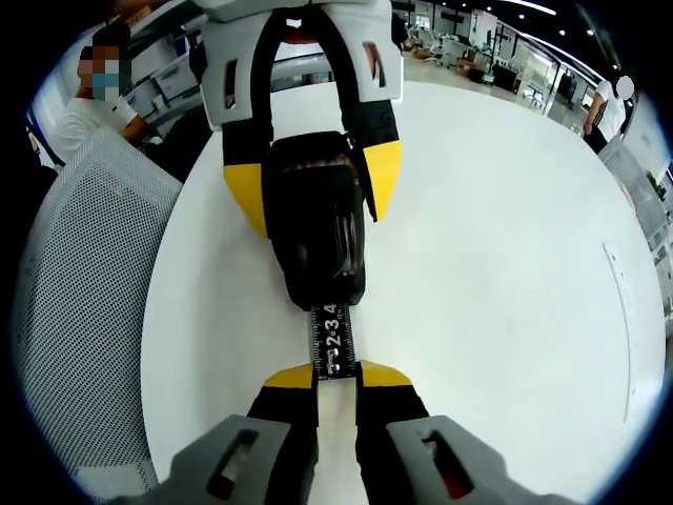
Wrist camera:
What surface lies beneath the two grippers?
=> A white tabletop
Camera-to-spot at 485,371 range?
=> 11.3 cm.
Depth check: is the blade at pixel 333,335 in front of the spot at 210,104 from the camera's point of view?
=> No.
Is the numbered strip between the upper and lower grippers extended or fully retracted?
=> The numbered strip is partly extended.
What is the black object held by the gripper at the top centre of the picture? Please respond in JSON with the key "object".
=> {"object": "tape measure"}
